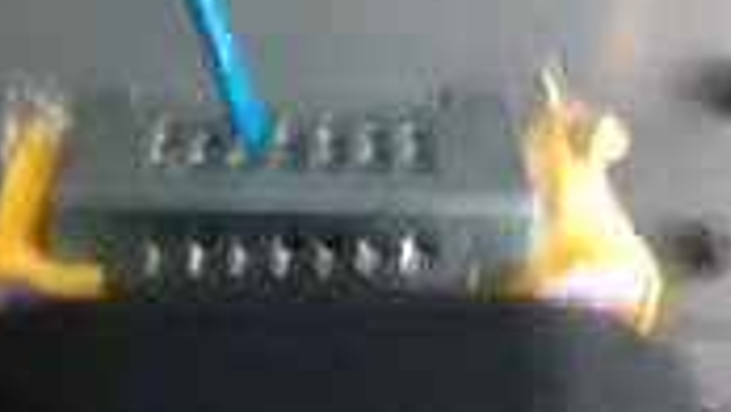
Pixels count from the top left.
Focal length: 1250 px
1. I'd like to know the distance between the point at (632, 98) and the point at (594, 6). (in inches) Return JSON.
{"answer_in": 0.7}
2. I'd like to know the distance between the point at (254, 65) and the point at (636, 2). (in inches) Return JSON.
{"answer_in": 2.9}
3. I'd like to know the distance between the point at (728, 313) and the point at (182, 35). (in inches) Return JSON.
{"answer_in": 4.8}
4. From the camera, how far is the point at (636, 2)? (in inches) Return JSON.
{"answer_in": 9.4}
